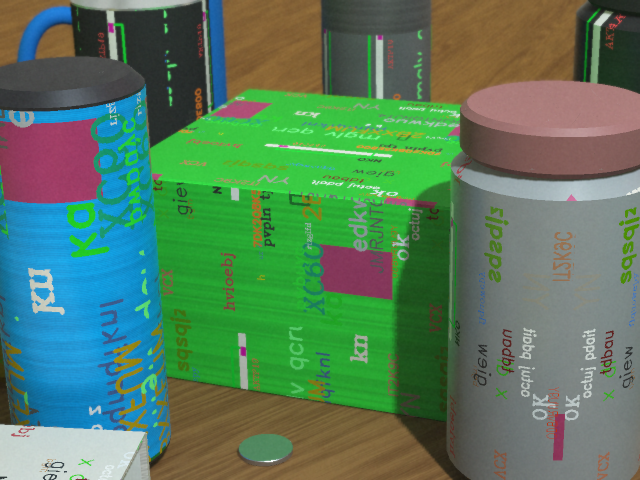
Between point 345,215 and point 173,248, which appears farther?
point 173,248

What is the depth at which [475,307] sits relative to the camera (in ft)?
1.26

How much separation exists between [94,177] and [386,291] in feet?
0.38

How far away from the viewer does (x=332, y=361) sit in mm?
461

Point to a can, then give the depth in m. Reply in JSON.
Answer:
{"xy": [80, 250], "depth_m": 0.386}

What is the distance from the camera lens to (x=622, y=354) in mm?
382

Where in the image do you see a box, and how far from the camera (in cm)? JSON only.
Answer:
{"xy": [310, 249], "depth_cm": 44.8}

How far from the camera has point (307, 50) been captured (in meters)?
3.85

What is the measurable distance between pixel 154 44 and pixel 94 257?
0.724 ft

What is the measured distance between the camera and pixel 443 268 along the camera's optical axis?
0.43 meters

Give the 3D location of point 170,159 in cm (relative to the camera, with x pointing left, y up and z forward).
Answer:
(5.7, 3.0, 48.1)

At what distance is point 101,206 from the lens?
0.38 metres

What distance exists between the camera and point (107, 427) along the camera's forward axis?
1.341 feet

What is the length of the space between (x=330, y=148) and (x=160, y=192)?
70 millimetres

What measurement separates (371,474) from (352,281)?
6.8cm

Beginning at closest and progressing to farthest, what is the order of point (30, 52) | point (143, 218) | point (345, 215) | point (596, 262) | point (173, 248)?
point (596, 262), point (143, 218), point (345, 215), point (173, 248), point (30, 52)

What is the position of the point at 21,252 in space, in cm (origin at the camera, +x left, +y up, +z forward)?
(9.1, -0.4, 38.7)

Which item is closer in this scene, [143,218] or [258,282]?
[143,218]

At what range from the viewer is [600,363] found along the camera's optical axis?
37.9 centimetres
